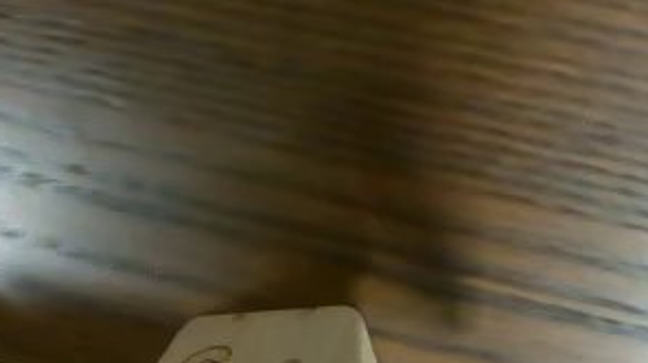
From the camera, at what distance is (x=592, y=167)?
8.7cm

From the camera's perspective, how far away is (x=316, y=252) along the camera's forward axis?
0.346 feet

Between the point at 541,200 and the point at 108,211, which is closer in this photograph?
the point at 541,200

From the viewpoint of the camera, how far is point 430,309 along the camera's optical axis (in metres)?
0.105

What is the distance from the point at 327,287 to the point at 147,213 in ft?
0.095

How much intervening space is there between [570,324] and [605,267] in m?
0.011

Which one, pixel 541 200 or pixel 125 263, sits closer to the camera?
pixel 541 200

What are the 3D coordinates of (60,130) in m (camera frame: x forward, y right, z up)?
(0.108, -0.037, 0.007)

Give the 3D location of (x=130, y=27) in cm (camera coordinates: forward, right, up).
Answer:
(9.7, -2.5, 2.0)

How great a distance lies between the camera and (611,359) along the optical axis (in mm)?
100

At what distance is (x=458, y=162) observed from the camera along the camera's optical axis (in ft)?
0.303

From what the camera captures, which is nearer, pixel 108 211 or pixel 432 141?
pixel 432 141

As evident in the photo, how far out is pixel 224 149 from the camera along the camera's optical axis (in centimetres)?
10.2

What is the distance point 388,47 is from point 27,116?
0.055 meters

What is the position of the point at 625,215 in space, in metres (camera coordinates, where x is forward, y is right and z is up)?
(0.089, 0.040, -0.005)

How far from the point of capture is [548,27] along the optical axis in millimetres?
81

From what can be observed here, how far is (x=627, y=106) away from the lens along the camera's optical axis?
82mm

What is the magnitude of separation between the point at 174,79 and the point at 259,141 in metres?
0.014

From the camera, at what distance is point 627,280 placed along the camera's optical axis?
9.3 centimetres

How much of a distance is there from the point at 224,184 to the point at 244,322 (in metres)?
0.023
